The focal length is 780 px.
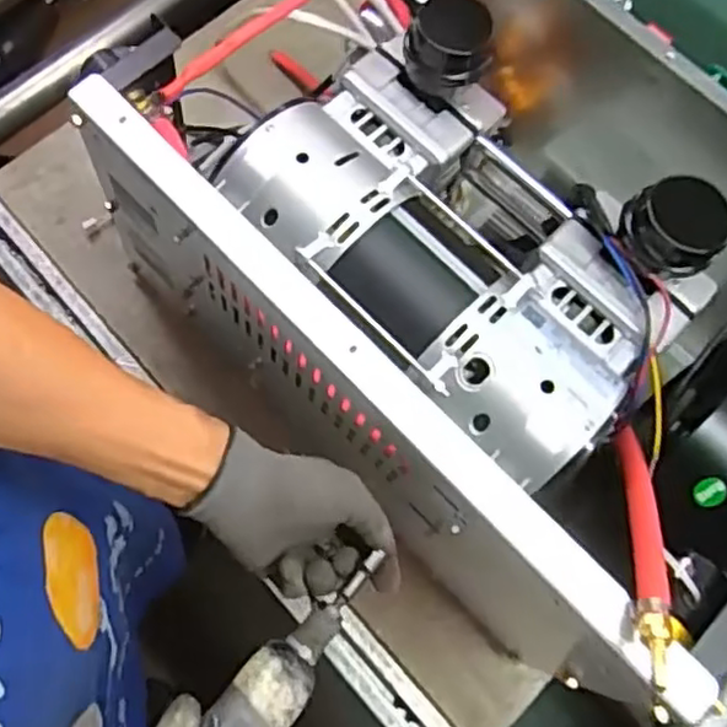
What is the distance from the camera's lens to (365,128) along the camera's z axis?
544 millimetres

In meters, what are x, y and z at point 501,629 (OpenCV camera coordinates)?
(0.108, 0.208, 0.690)

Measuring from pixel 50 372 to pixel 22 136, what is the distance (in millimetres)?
493

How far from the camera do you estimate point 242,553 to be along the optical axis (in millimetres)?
509

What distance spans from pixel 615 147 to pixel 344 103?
0.332 m

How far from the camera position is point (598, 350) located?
0.519 metres

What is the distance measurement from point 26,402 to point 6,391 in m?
0.012

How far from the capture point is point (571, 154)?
2.537 feet

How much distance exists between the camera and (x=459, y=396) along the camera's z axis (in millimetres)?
488

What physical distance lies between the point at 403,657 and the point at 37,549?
13.71 inches

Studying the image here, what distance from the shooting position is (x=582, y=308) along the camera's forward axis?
525 mm

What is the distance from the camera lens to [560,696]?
1466 millimetres

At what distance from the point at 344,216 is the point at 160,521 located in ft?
1.266

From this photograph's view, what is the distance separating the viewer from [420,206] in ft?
1.730

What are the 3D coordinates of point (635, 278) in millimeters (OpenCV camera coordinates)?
(173, -62, 520)

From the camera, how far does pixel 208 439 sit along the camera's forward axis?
1.576ft

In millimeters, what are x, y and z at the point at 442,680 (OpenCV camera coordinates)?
(60, 255, 703)

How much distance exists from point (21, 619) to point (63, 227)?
434mm
